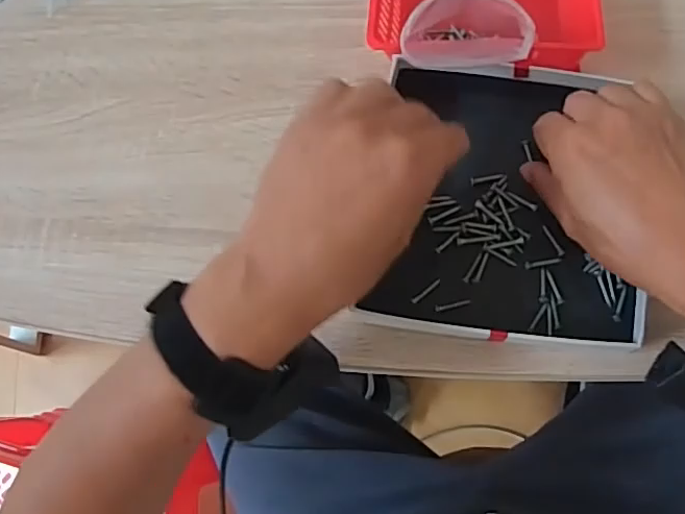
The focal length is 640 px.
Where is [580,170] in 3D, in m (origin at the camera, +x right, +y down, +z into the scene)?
(0.121, -0.044, 0.312)

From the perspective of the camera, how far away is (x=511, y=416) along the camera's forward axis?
1.100 m

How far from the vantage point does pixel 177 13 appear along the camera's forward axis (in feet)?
1.628

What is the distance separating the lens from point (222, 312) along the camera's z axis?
28.8cm

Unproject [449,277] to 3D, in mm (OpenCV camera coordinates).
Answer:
(66, 13, 398)

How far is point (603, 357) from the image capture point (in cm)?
37.1

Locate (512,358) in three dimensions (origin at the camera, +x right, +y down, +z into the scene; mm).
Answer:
(103, 64, 383)

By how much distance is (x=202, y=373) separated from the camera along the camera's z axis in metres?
0.286

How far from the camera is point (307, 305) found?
11.60 inches

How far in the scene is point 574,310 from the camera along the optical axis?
380 mm

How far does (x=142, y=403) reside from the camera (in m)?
0.283

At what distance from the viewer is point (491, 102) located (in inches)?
16.84
